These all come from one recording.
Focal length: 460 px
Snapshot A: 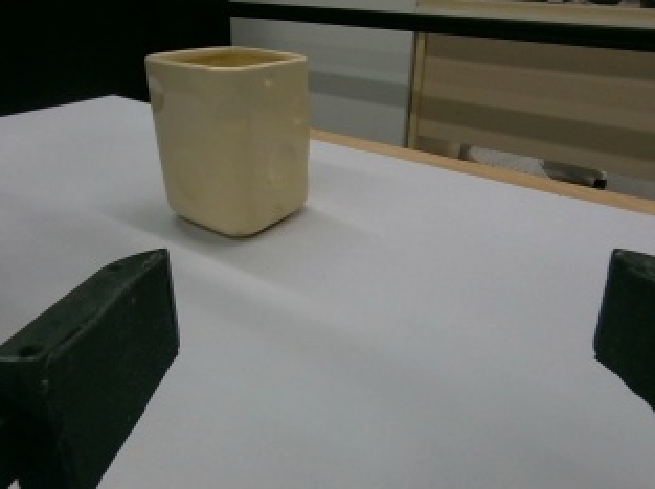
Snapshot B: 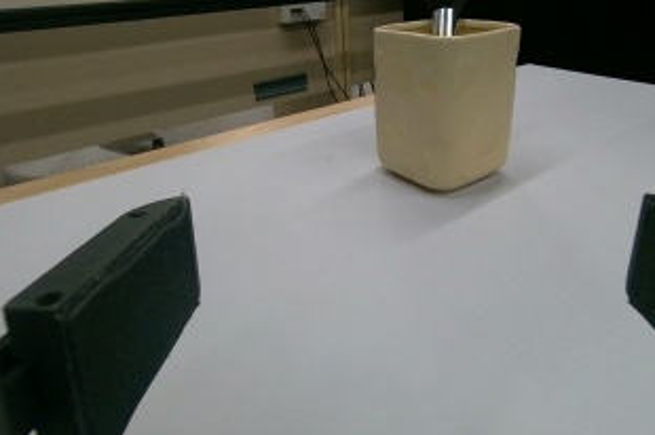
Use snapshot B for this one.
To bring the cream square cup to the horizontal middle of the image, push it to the left.
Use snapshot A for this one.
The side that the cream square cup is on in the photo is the left.
